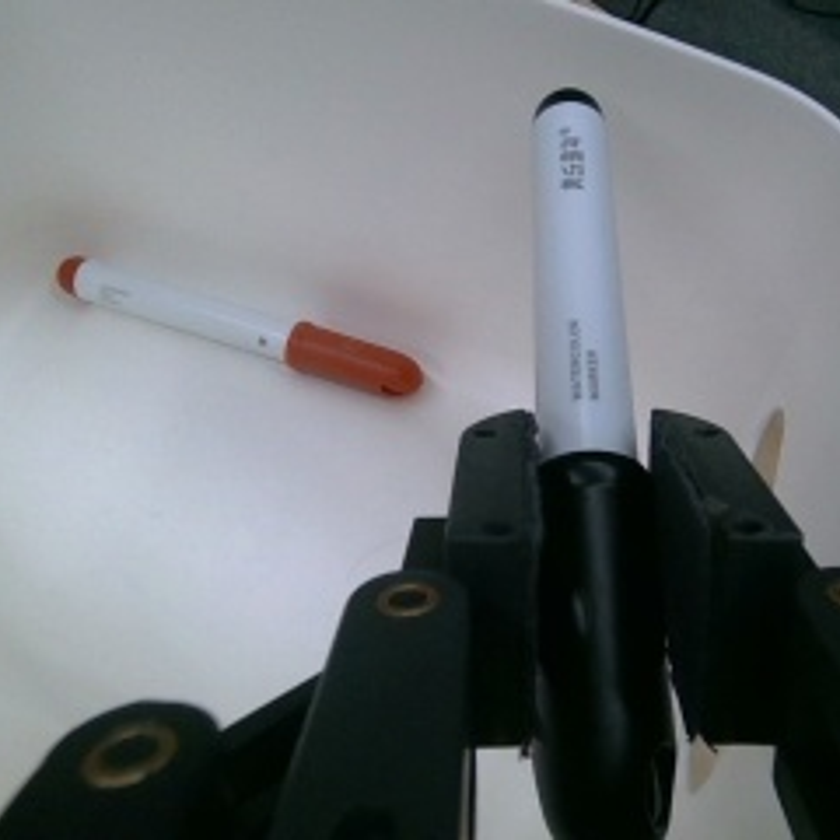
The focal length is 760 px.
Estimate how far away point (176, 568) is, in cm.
23.7
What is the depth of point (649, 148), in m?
0.180
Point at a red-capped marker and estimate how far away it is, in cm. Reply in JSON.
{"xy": [320, 351], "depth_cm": 26.2}
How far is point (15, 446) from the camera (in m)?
0.247
